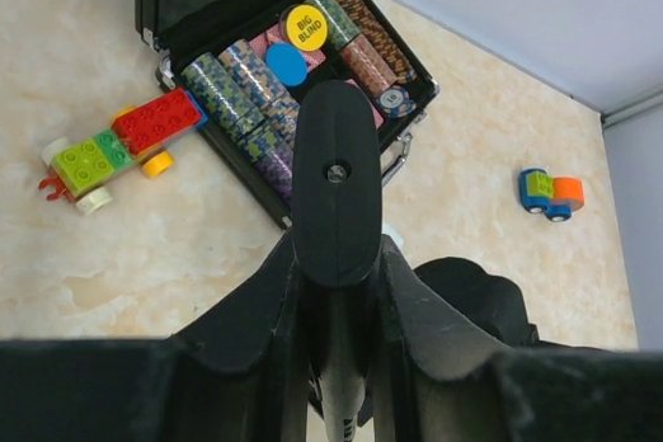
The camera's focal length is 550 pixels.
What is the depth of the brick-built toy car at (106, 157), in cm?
42.7
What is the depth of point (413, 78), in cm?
68.0
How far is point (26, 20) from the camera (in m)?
0.471
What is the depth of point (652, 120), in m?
0.976
